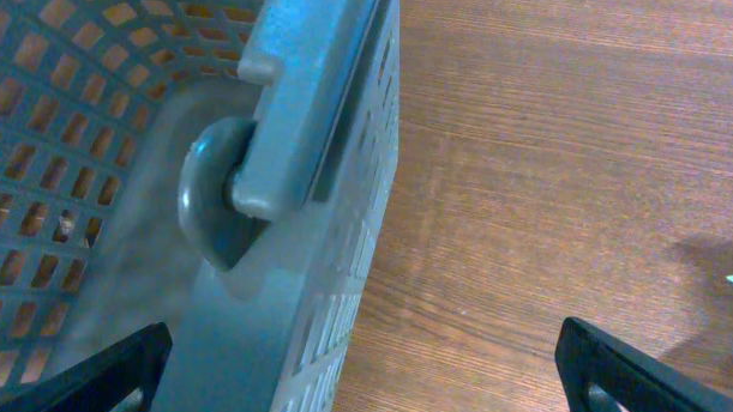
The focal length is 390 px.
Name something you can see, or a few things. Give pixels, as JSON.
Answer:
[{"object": "basket", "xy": [313, 122]}]

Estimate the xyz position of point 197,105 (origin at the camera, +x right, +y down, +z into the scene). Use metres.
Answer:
(-0.160, -0.095, 0.367)

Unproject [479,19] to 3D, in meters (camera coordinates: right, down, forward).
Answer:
(0.107, -0.177, 0.367)

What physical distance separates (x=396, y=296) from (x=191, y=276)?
174 mm

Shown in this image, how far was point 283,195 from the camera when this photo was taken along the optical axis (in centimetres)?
6.8

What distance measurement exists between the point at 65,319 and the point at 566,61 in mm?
484

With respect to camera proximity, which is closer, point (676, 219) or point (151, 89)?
point (676, 219)

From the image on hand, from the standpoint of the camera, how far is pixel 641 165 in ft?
1.00

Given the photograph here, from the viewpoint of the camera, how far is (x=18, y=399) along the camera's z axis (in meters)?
0.07

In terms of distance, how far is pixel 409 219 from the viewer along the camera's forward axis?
1.089 feet

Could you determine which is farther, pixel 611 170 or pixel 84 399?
pixel 611 170

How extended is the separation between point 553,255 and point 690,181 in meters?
0.12

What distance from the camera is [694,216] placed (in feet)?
0.95

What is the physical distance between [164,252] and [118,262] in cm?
4.2

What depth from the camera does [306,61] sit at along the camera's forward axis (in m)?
0.07

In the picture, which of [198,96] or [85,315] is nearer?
[85,315]

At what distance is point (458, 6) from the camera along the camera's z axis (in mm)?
375

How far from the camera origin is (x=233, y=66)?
34.9 cm
